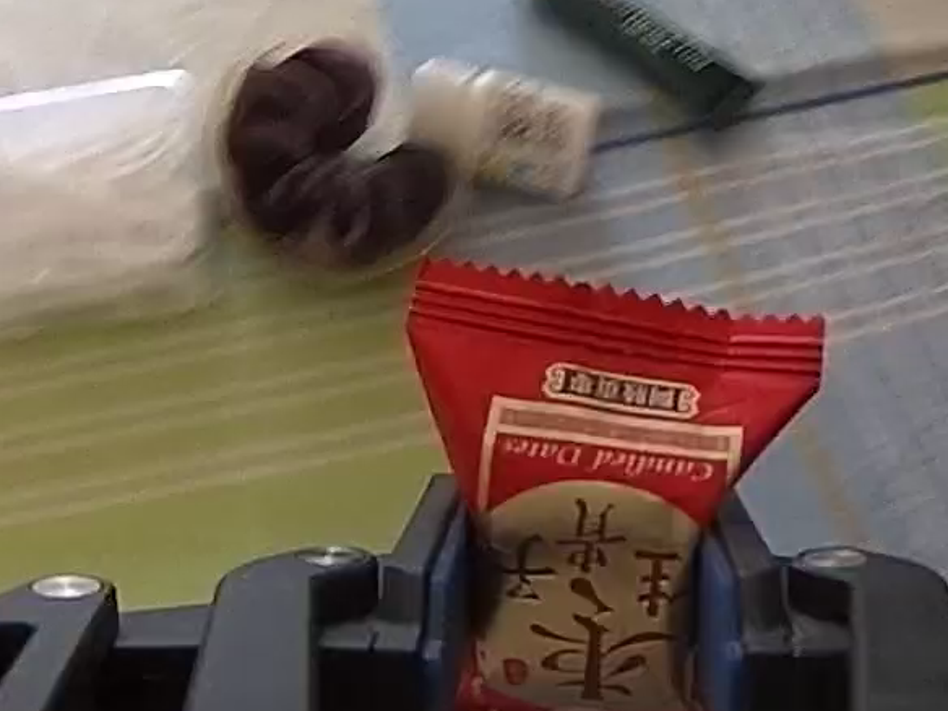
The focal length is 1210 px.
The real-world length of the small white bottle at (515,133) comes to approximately 46 mm.
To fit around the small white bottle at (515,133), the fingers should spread 28 mm.
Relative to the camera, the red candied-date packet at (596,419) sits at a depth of 133 mm.
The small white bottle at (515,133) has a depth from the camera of 297 mm.
